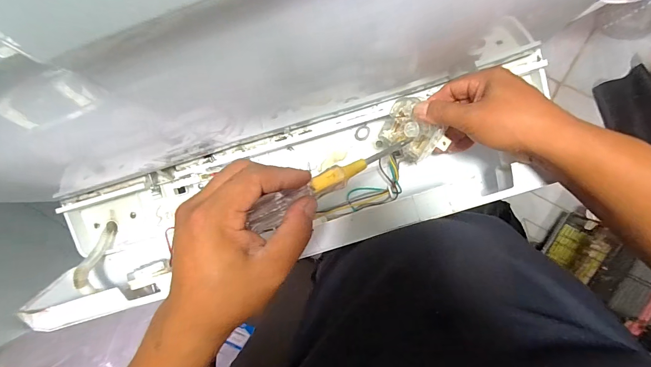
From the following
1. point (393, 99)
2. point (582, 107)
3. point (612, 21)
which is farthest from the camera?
point (582, 107)

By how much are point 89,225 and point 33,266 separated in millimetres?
322

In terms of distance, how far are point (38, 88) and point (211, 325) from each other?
443 mm

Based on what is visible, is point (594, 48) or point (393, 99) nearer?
point (393, 99)

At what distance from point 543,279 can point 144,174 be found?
0.502 m

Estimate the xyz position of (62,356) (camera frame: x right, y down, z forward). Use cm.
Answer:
(-45.9, 30.1, 55.9)

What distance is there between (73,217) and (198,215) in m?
0.463

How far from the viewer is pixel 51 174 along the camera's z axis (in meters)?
0.486

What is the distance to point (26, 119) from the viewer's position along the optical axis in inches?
16.95

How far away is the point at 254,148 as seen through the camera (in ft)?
1.485

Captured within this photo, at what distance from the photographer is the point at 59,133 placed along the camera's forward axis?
1.578 ft

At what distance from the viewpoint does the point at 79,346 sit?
23.12 inches

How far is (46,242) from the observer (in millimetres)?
727

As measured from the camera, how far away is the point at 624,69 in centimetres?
107.6

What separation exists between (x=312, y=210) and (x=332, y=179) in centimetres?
3.7

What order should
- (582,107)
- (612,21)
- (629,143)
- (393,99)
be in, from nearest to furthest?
(629,143) → (393,99) → (612,21) → (582,107)

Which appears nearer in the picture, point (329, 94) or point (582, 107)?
point (329, 94)

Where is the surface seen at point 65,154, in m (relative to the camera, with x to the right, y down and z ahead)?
(-0.406, -0.045, 0.501)

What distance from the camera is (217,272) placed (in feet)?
0.650

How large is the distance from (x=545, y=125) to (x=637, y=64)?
1.197 metres

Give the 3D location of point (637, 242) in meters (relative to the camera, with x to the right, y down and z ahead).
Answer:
(0.251, 0.047, 0.258)

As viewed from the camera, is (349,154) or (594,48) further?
(594,48)

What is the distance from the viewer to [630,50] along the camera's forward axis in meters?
1.047
